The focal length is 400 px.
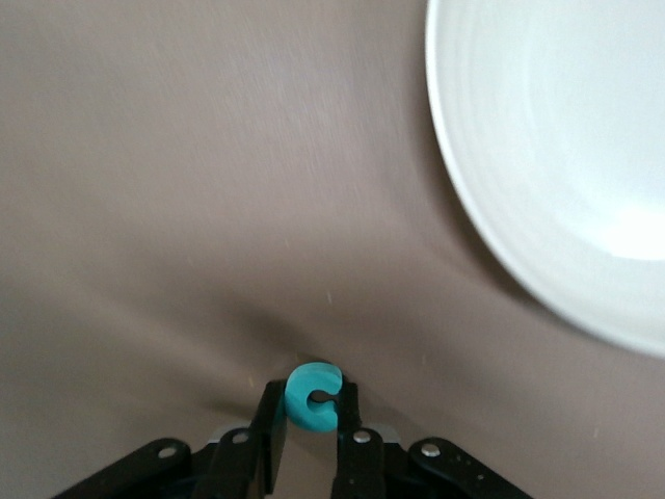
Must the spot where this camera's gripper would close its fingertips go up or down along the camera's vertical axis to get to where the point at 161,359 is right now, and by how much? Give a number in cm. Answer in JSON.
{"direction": "up", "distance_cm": 2.0}

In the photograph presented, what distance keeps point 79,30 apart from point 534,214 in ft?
0.58

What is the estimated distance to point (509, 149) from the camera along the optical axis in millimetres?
142

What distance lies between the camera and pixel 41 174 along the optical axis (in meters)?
0.15

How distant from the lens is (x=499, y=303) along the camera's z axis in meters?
0.16

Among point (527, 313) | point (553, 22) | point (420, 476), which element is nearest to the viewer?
point (420, 476)

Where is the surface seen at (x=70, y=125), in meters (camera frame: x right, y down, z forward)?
(-0.099, -0.048, 0.149)

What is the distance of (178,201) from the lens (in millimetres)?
152

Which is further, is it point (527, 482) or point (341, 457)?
point (527, 482)

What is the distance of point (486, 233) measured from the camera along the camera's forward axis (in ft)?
0.43

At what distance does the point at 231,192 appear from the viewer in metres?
0.15

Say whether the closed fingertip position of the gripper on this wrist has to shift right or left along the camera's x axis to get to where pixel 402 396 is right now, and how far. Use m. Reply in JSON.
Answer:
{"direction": "right", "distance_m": 0.037}

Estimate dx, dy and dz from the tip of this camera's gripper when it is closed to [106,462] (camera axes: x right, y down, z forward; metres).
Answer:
(-0.085, 0.024, 0.001)

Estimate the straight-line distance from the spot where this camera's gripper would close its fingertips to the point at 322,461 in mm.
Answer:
23

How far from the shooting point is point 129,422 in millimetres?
163

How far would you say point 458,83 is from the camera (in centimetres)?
13.1

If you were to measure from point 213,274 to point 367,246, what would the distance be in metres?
0.06

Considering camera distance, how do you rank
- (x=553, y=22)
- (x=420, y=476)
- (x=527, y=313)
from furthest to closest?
(x=527, y=313)
(x=553, y=22)
(x=420, y=476)

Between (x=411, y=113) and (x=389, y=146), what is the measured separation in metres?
0.01

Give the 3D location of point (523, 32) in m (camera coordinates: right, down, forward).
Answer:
(0.063, -0.074, 0.134)

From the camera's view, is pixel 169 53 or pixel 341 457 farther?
pixel 169 53

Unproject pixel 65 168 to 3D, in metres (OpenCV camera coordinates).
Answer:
(-0.102, -0.032, 0.151)

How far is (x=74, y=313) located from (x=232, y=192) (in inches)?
3.13

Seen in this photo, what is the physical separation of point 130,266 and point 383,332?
102 mm

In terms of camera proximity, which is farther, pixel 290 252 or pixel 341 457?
pixel 290 252

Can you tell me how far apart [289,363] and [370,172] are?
81 mm

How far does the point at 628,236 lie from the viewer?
0.15 metres
